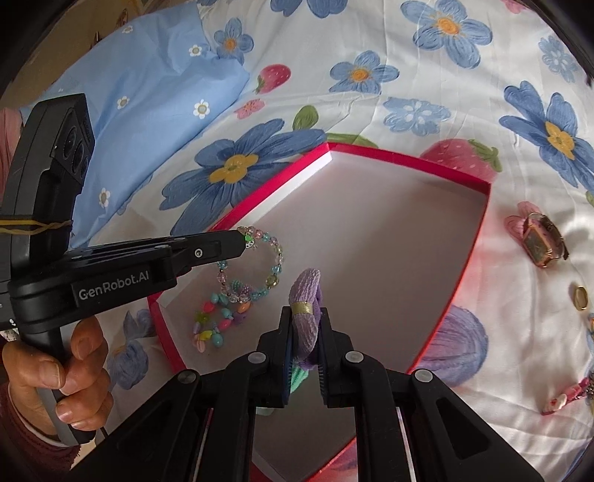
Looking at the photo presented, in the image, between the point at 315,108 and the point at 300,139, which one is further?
the point at 315,108

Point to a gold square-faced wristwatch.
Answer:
(539, 243)

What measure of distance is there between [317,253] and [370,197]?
3.29 inches

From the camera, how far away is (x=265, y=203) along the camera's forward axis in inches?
9.81

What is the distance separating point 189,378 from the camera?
62 mm

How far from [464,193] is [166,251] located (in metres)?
0.246

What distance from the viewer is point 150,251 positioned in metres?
0.084

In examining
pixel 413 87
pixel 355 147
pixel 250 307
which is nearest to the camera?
pixel 250 307

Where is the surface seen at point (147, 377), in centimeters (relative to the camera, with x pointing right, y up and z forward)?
(-12.3, -10.0, 13.1)

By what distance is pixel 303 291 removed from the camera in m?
0.111

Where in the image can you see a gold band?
(302, 307)

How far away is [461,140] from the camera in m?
0.231

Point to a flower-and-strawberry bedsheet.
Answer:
(427, 55)

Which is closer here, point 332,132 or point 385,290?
point 385,290

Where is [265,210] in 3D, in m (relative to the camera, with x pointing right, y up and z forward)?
(-0.040, 0.048, 0.250)

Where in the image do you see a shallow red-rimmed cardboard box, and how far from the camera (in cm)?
[408,163], 21.4 cm

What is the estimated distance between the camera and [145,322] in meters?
0.183

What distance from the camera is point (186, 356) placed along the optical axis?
0.521 ft

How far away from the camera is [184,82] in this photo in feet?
1.366

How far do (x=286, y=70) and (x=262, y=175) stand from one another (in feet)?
1.234

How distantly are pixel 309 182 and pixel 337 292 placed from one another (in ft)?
0.497

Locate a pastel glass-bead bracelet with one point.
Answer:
[265,260]

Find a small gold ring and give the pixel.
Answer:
(580, 297)
